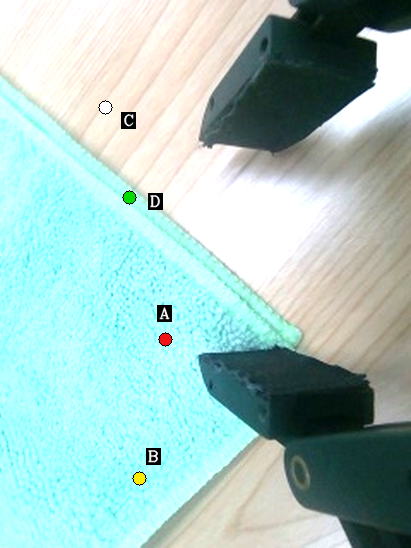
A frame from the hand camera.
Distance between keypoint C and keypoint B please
Best guess: 12.1 centimeters.
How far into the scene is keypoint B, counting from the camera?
About 10.4 centimeters from the camera.
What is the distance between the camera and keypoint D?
12.1 centimeters, roughly.
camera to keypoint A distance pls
Approximately 10.2 centimeters.
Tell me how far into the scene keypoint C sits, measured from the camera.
I'd estimate 13.1 centimeters.
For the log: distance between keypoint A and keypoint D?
Close to 4.9 centimeters.
